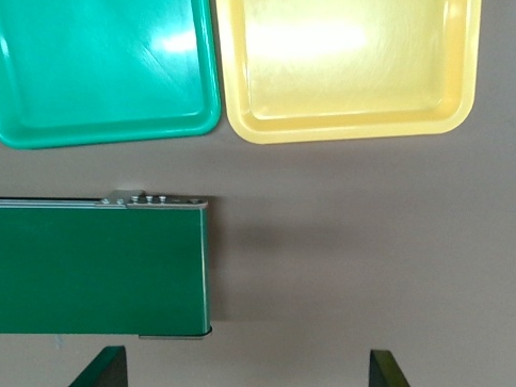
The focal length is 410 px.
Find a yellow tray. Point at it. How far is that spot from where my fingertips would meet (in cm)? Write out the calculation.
Where the fingertips would meet: pixel (251, 359), depth ≈ 16.4 cm
Yellow tray: pixel (345, 45), depth ≈ 44.7 cm
Forward = object depth - fingertip depth = 44.7 - 16.4 = 28.3 cm
Right of the fingertips ≈ 8.4 cm
Down from the fingertips ≈ -23.8 cm
Distance = √(forward² + right² + down²) = √(28.3² + 8.4² + (-23.8)²) = 37.9 cm
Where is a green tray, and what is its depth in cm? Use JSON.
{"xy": [90, 43], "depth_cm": 44.4}
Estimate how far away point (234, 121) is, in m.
0.45
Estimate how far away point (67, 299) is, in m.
0.45
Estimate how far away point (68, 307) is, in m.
0.46
